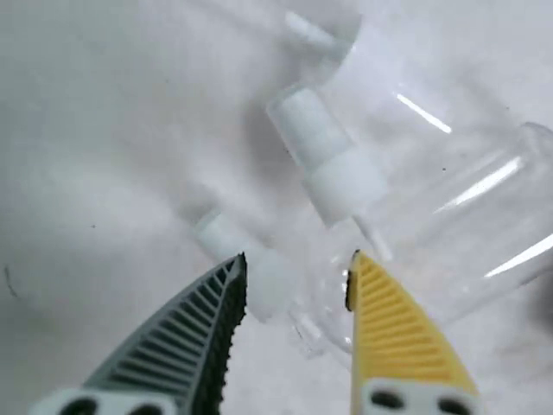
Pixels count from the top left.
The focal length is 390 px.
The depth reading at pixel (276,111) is 14 centimetres.
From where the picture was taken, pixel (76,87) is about 14 centimetres away.
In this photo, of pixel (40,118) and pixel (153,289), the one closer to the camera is pixel (40,118).
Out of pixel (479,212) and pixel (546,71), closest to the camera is pixel (546,71).
